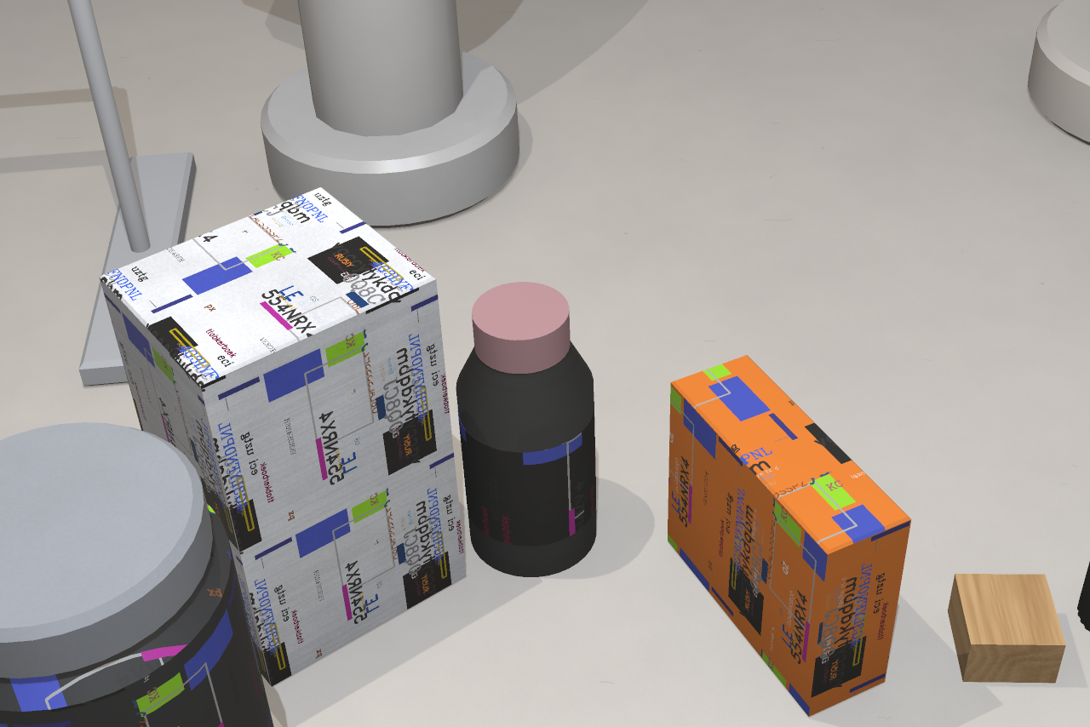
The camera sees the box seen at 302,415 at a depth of 0.419 m.
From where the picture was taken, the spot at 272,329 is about 0.408 m away.
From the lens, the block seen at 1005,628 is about 0.454 m away.
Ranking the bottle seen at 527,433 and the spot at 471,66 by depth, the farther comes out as the spot at 471,66.
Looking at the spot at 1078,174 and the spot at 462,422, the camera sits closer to the spot at 462,422.
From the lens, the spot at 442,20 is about 0.648 m away.
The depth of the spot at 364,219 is 0.663 m.
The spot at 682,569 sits 0.502 m from the camera.
